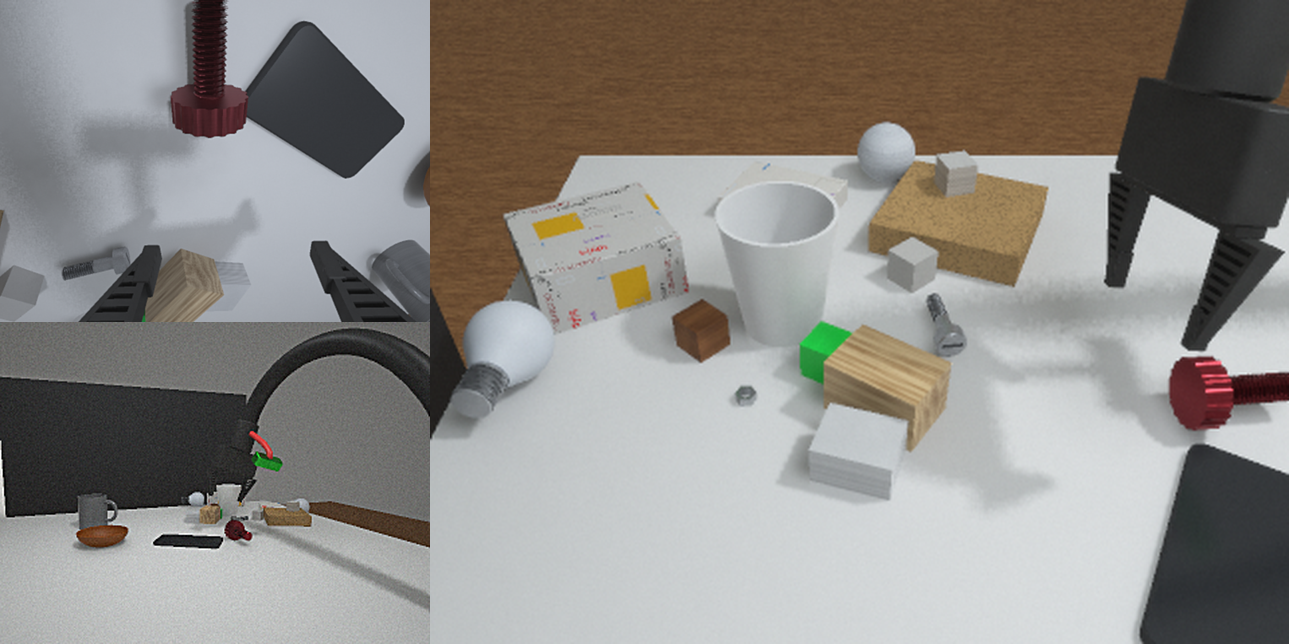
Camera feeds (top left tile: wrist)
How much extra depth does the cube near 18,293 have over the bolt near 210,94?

My estimate is 0.065 m.

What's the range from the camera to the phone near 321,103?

That's 0.208 m.

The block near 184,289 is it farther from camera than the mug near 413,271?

No.

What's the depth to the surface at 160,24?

It's 0.158 m away.

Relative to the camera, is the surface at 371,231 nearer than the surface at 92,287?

No.

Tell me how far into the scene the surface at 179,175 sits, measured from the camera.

Somewhere near 0.223 m.

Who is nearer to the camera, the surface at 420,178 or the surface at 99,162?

Going with the surface at 99,162.

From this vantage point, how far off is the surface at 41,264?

Depth: 0.240 m.

